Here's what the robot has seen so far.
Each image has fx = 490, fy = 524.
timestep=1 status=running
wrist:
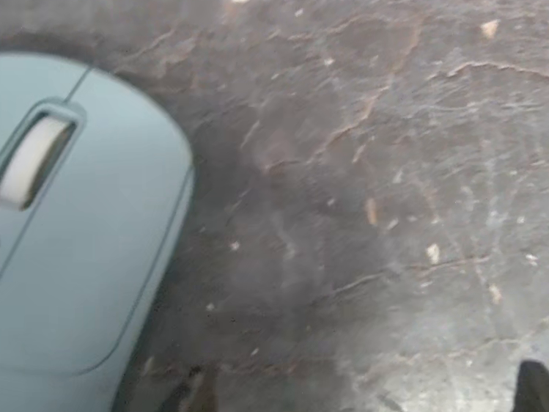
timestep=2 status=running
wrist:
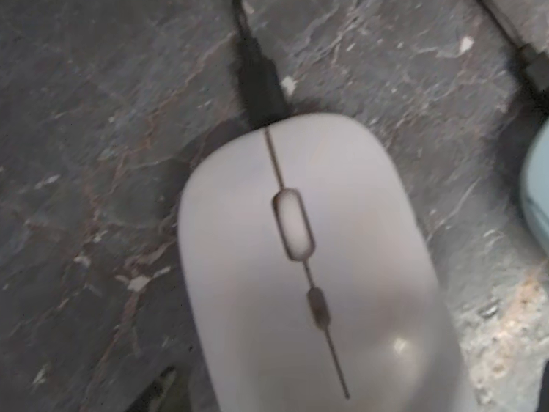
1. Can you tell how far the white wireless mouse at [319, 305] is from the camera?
11.6cm.
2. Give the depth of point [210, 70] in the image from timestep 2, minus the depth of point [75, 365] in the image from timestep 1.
3.8cm.
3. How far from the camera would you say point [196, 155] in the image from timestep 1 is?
13.0cm.
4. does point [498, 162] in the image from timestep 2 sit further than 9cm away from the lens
Yes.
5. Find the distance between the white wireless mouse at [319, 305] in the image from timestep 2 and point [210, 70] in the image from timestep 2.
6.6cm.
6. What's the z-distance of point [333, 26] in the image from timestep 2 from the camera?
13.4cm.
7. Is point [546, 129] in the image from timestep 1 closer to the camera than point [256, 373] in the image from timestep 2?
No.
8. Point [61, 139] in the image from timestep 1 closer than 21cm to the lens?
Yes.
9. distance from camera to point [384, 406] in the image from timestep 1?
13.6cm.
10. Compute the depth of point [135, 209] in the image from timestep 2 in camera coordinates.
14.2cm.
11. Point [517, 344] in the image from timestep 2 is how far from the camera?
13.6cm.
